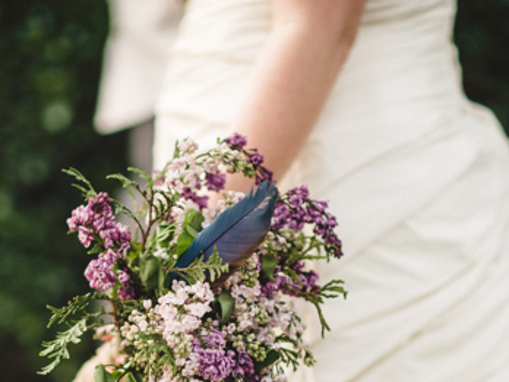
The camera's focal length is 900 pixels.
Physically, the blue feather is about 4.5 in in length.
Edge to edge, the purple flower @ column 98, row 224 spans 1.9 in.
The depth of the purple flower @ column 98, row 224 is 34.6 in.
In the real scene, the blue feather @ column 236, row 230 and the purple flower @ column 98, row 224 are separated by 5.6 in, point to point.
